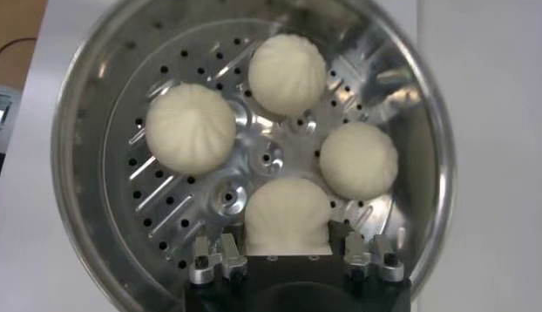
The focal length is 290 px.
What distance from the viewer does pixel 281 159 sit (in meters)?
0.278

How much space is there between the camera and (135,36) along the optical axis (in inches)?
8.97

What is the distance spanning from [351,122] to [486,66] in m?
0.303

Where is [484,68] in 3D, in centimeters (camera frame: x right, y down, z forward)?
(32.4, -13.3, 43.3)

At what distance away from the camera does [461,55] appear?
0.460 meters

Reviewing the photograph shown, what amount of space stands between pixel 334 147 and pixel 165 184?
15.7cm

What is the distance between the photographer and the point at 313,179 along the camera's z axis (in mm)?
282

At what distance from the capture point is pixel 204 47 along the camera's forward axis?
28.4 cm

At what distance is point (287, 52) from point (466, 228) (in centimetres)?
37.8

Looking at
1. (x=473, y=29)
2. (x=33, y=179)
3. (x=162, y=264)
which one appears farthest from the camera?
(x=473, y=29)

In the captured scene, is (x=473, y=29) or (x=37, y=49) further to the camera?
(x=473, y=29)

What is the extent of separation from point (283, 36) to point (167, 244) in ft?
0.674

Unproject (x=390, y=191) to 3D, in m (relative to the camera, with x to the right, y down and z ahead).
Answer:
(0.119, 0.035, 0.284)

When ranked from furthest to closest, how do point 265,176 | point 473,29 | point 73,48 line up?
point 473,29 > point 73,48 > point 265,176

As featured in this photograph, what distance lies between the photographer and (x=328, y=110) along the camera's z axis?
0.976 ft

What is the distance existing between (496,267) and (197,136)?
44.4 cm

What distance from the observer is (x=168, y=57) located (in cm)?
26.9

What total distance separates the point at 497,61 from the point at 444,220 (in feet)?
1.110

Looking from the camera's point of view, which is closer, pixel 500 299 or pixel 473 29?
pixel 500 299

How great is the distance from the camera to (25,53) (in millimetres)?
1127

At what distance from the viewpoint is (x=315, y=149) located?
28.8 centimetres

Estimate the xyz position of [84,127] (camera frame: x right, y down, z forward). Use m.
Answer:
(-0.132, -0.020, 0.203)

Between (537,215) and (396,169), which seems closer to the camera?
(396,169)
